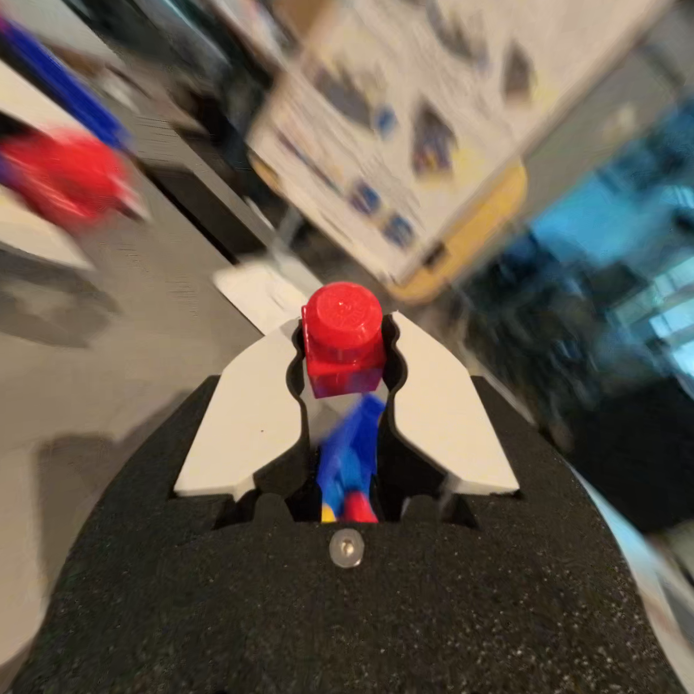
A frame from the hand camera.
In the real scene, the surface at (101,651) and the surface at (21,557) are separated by 0.27 metres, point to point.
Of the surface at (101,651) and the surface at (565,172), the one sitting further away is the surface at (565,172).
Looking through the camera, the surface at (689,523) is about 0.92 metres away.
